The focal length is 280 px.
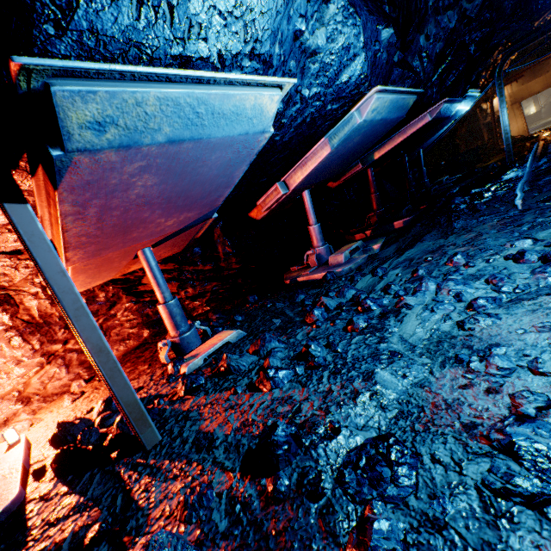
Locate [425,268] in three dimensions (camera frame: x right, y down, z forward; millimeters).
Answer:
(1897, -92, 3479)

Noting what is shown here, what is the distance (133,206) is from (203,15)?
4.42 feet

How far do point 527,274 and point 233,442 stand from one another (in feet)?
9.30

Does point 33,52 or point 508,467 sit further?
point 33,52

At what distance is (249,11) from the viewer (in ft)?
5.44

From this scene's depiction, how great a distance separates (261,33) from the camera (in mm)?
1800

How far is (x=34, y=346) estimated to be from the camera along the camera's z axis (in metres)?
4.22

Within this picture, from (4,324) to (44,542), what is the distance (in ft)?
12.0

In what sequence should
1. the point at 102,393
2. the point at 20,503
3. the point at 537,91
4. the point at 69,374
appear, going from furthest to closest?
the point at 537,91 → the point at 69,374 → the point at 102,393 → the point at 20,503

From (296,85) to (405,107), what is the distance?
239cm

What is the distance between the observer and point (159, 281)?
3.38 meters

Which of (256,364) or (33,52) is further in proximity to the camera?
(256,364)

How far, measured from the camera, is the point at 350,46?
2852 mm

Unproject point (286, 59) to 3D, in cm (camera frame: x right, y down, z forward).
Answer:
(9, -179, 229)

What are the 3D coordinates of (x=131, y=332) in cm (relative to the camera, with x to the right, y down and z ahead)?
(-274, 109, 523)

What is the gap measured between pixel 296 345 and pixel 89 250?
2092 millimetres

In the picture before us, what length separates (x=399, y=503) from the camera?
1110mm

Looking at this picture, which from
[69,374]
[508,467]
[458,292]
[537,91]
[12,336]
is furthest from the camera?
[537,91]

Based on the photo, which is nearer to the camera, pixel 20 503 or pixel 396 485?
pixel 396 485

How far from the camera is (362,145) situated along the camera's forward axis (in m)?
4.71

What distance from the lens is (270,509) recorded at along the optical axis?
1.25 metres

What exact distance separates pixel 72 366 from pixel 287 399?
436cm

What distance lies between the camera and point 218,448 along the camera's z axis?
1.72 metres
